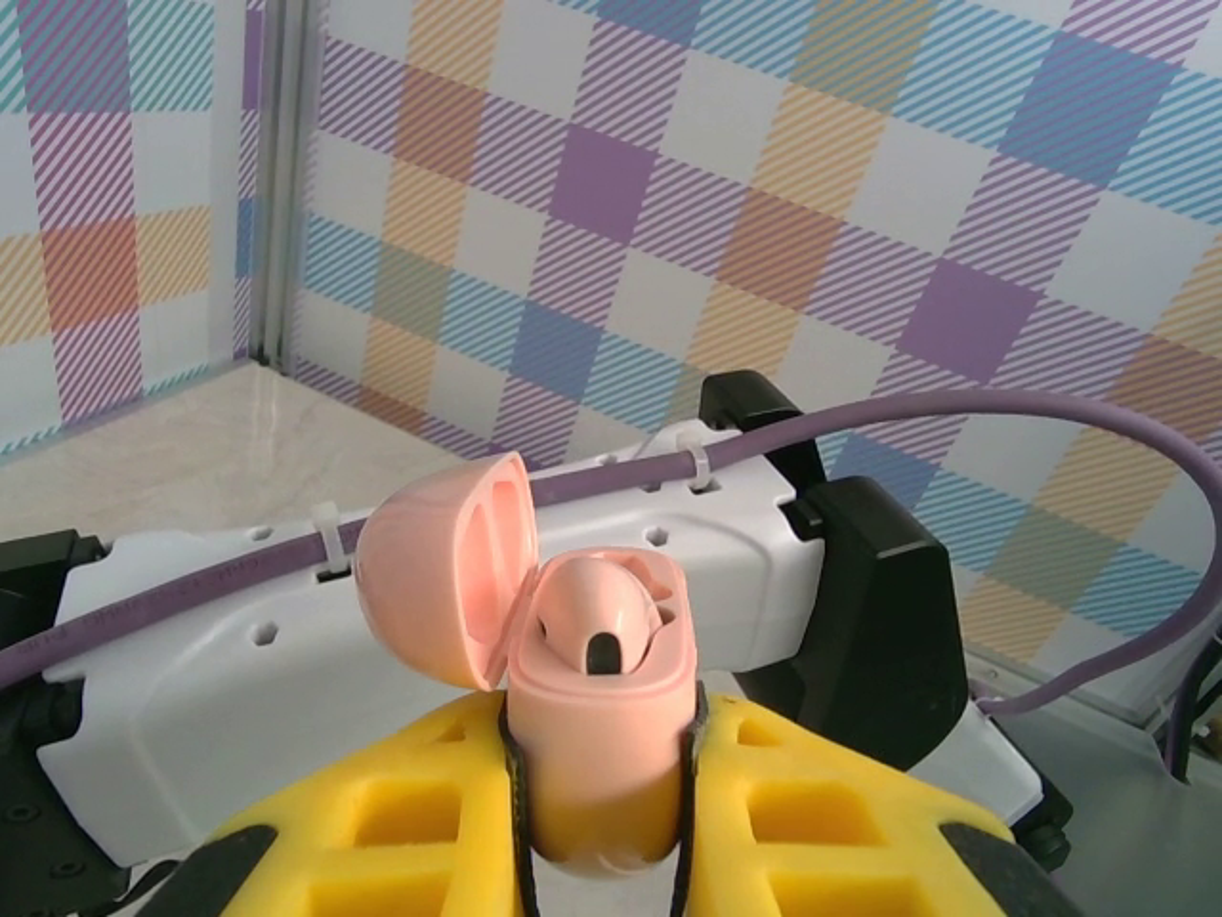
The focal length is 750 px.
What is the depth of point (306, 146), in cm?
78.0
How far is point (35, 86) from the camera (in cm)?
54.2
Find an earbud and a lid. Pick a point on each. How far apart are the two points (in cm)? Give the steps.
Earbud: at (600, 619), depth ≈ 7.5 cm
Lid: at (447, 553), depth ≈ 7.8 cm
Gap across the image ≈ 1.7 cm
Depth gap = 7.8 - 7.5 = 0.3 cm
Distance = √(gap across the image² + depth gap²) = √(1.7² + 0.3²) = 1.7 cm
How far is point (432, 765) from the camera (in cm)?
7.0
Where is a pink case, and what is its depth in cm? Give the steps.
Position in the image: (455, 593)
Edge pixels: (434, 476), (678, 802)
Apparent size = √((678 - 434)² + (802 - 476)²) = 407 px
Physical size ≈ 4.5 cm
Depth = focal length · physical size / apparent size = 750 · 4.5 / 407 = 8.3 cm
